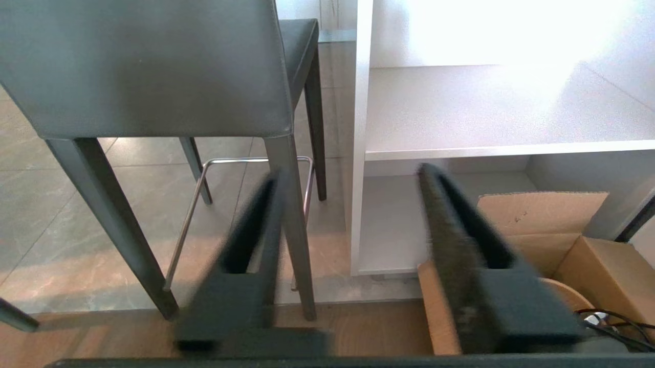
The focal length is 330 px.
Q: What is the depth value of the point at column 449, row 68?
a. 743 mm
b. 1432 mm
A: a.
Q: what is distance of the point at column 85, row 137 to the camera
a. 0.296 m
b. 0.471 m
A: b.
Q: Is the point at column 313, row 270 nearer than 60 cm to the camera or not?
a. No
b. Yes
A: a.
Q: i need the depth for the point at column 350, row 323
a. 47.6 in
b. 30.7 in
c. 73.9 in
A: b.
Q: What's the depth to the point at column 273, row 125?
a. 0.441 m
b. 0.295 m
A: a.
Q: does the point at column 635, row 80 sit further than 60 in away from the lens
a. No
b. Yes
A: a.
